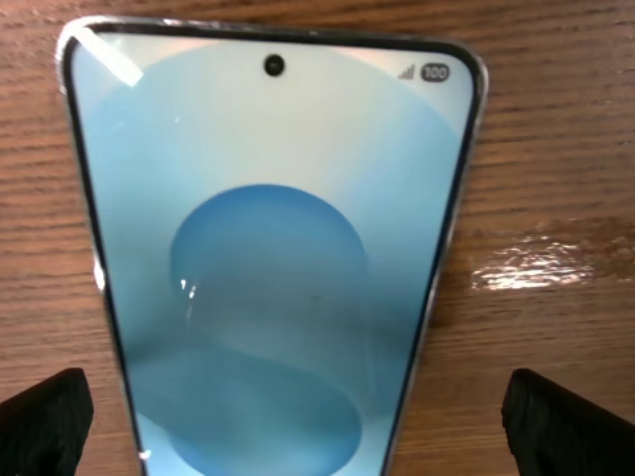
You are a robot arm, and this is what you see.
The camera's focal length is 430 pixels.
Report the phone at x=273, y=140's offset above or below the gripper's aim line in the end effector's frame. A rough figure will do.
Up 2 inches.
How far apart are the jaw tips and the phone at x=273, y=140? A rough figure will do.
2 inches.
